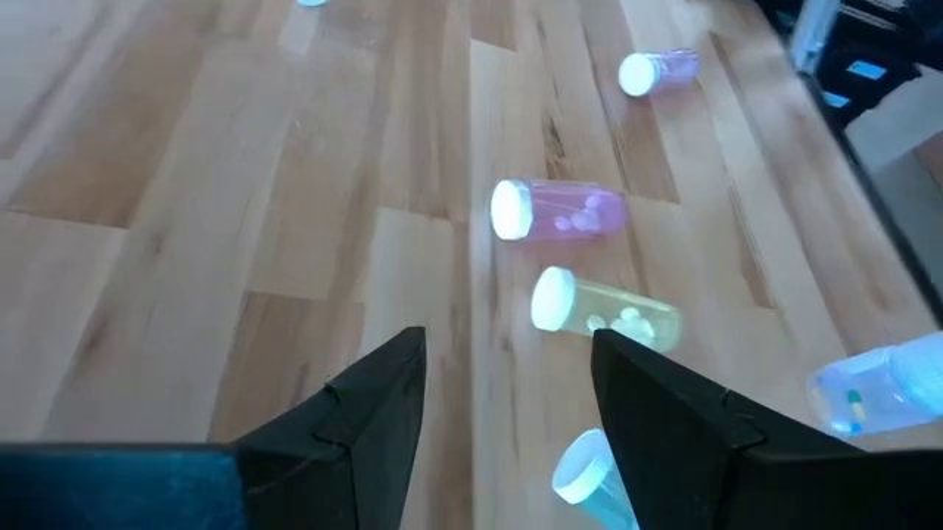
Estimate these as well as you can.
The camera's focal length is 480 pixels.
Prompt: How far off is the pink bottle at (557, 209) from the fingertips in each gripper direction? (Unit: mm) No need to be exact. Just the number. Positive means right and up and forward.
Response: 27, 7, 116

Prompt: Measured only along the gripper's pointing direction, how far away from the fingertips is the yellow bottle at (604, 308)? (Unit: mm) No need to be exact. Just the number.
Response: 87

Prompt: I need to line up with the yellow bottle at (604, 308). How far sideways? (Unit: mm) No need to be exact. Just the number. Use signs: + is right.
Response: 44

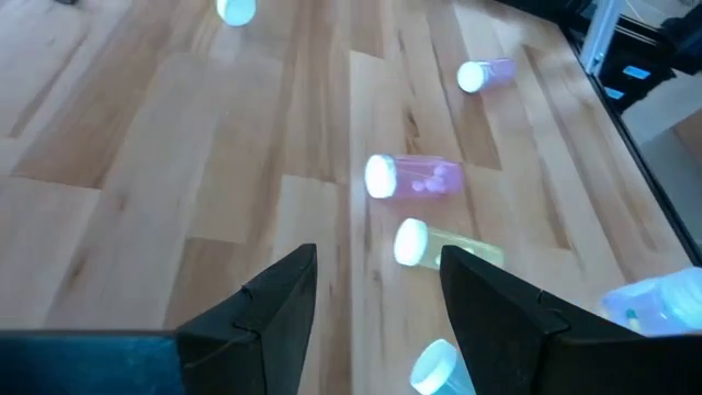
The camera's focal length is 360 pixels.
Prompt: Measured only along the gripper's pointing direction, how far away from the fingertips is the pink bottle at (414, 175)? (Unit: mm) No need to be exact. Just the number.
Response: 118

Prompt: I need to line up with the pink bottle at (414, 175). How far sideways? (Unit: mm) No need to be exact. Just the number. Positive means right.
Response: 27

